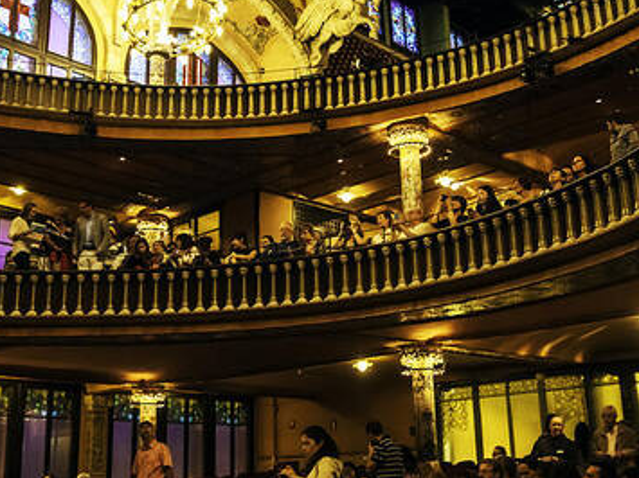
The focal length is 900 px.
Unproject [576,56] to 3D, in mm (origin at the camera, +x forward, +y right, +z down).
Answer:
(15062, 4323, -3069)

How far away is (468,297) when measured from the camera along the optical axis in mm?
13379

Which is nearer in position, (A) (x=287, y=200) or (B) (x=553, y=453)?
(B) (x=553, y=453)

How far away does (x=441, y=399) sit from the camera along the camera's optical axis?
2162 centimetres

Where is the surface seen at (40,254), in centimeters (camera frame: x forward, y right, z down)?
(1571, -486, 26)

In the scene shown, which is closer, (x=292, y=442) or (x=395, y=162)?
(x=395, y=162)

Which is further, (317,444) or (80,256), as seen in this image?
(80,256)

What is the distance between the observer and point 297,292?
1495cm

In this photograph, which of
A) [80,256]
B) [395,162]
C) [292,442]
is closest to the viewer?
[80,256]

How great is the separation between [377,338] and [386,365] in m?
3.35

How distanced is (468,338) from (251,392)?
331 inches

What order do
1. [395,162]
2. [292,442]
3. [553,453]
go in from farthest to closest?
[292,442] → [395,162] → [553,453]

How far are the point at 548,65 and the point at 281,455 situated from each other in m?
12.9

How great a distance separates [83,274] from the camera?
1524 centimetres

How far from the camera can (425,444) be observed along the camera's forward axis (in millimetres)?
15198

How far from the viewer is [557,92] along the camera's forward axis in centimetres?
1595

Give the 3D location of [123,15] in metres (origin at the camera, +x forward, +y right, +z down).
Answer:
(19.60, -4.30, -4.92)

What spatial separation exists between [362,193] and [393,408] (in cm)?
539

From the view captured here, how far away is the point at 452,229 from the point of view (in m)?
13.7

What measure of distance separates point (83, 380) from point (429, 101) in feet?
32.3

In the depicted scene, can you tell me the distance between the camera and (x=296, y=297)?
1494 centimetres

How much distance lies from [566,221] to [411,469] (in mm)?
3999

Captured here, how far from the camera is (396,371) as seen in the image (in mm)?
19734
